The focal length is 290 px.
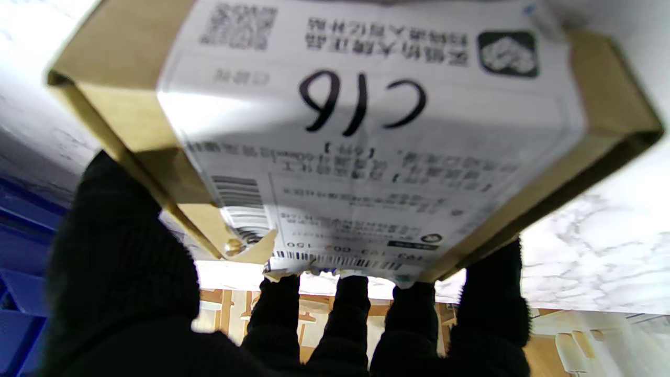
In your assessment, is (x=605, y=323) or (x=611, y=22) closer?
(x=611, y=22)

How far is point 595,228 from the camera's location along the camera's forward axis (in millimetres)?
151

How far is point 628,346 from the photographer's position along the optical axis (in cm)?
65.6

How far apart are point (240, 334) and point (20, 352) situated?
1.621 feet

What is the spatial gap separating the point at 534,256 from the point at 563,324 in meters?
0.658

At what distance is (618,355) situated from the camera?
0.643 meters

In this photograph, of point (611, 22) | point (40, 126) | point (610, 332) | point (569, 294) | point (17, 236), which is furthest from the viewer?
point (610, 332)

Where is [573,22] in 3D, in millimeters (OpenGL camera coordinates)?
(56, 40, -64)

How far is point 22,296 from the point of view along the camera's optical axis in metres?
0.132

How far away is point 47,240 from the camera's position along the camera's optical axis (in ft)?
0.538

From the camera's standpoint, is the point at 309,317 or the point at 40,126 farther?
the point at 309,317

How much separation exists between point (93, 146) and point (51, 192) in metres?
0.079

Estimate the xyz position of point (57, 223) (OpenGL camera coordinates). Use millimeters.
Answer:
(-156, -13, -162)

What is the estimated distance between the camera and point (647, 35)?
6.4cm

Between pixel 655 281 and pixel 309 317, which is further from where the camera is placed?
pixel 309 317

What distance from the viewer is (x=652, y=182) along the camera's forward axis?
111mm

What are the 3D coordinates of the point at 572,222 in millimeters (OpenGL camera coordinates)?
(127, -11, -148)

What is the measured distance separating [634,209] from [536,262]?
0.283ft

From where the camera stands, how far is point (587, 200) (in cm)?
12.7

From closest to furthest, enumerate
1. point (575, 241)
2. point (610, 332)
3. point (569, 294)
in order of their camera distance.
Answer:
point (575, 241), point (569, 294), point (610, 332)

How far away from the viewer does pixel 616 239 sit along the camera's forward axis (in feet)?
0.530

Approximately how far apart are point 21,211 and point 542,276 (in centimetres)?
35.8

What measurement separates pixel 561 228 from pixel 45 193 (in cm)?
29.8
